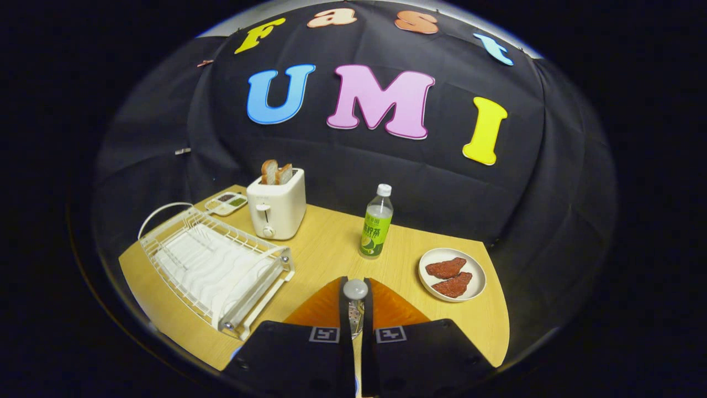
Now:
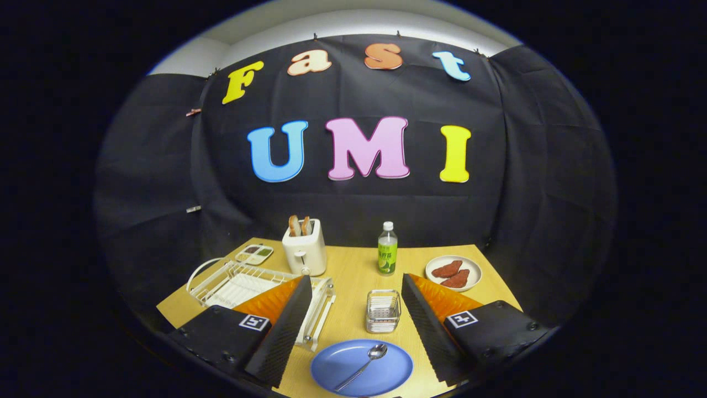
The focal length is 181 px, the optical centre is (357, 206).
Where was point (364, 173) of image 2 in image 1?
[371, 125]
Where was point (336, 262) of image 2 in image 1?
[312, 228]
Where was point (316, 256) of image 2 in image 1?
[283, 214]
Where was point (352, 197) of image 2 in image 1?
[352, 151]
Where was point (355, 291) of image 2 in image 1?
[322, 272]
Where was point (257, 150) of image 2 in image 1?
[255, 91]
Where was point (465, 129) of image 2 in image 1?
[502, 108]
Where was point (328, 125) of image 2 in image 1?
[338, 69]
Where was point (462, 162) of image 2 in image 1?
[491, 141]
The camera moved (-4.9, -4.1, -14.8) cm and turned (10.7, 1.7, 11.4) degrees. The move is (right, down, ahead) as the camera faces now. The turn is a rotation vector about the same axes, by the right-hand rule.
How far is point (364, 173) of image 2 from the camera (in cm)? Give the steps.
Match in image 1: (371, 125)
Lens distortion: too large to triangulate
Depth ≈ 75.5 cm
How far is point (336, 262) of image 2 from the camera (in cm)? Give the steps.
Match in image 1: (312, 228)
Lens distortion: too large to triangulate
Depth ≈ 66.3 cm
